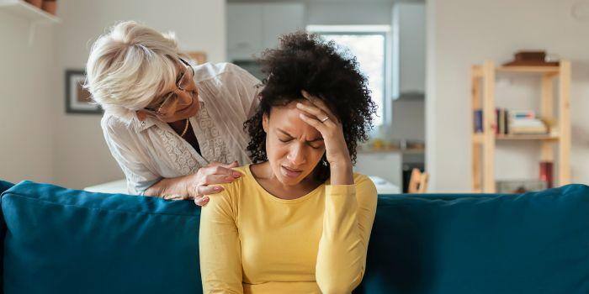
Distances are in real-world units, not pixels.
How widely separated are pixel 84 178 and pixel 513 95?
4.05 m

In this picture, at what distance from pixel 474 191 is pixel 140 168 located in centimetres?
384

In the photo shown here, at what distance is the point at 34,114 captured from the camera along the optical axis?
14.0 feet

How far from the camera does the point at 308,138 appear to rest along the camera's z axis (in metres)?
1.19

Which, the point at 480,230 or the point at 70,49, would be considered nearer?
the point at 480,230

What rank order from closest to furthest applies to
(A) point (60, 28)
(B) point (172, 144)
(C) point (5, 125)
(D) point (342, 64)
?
(D) point (342, 64)
(B) point (172, 144)
(C) point (5, 125)
(A) point (60, 28)

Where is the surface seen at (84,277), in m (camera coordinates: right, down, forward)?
(-0.51, 0.32, 1.27)

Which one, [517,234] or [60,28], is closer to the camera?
[517,234]

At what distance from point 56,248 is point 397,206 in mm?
856

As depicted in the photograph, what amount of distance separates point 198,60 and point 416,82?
9.91 ft

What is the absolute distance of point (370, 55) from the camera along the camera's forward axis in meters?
7.37

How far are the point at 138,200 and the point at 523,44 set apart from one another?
4494mm

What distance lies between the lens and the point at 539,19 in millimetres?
4910

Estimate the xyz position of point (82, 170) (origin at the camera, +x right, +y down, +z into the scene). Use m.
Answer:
(-1.92, 0.21, 4.79)

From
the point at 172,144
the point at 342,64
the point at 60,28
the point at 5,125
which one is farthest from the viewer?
the point at 60,28

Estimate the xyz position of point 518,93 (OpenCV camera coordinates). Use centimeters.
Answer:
(210, -50, 495)

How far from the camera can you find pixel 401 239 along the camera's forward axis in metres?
1.30

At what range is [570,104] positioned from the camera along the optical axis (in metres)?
4.77

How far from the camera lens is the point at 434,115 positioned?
16.2ft

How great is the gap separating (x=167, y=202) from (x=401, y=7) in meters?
5.70

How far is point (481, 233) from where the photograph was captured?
1.28 meters

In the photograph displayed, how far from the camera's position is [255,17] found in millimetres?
6578
